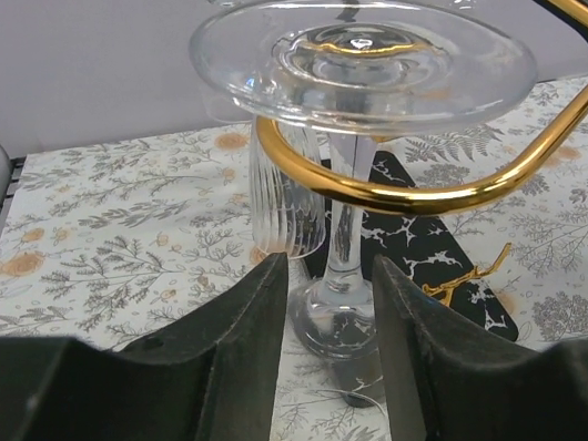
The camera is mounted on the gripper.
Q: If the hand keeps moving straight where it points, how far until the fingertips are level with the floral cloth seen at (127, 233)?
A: Approximately 17.2 centimetres.
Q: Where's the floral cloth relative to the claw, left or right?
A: For the floral cloth, it's left.
